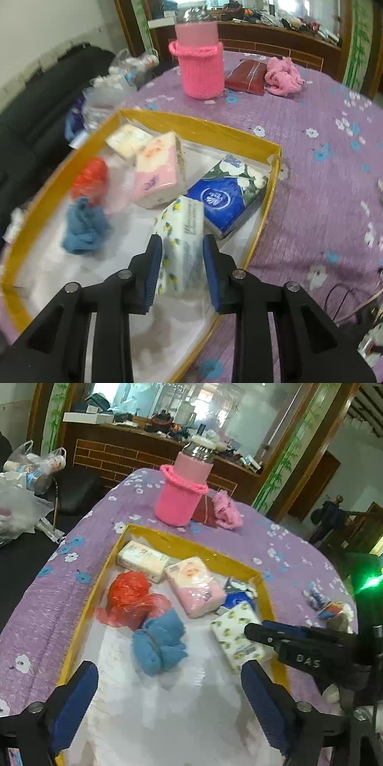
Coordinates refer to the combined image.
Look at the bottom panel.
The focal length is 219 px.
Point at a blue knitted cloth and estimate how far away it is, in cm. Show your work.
Position in the image: (159, 643)
Endpoints: (135, 656), (184, 631)
Size in pixels = √((184 - 135)² + (656 - 631)²) = 55 px
True size ≈ 5.3 cm
Depth = focal length × true size / size in pixels = 219 × 5.3 / 55 = 21.1 cm
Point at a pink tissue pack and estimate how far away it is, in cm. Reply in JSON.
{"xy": [194, 586], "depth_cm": 26.4}
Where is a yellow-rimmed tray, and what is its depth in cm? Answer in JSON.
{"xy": [82, 632], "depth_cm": 18.1}
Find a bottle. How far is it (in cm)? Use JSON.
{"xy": [184, 499], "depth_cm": 36.0}
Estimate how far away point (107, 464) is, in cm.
94.9
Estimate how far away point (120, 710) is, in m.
0.171
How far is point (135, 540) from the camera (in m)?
0.296
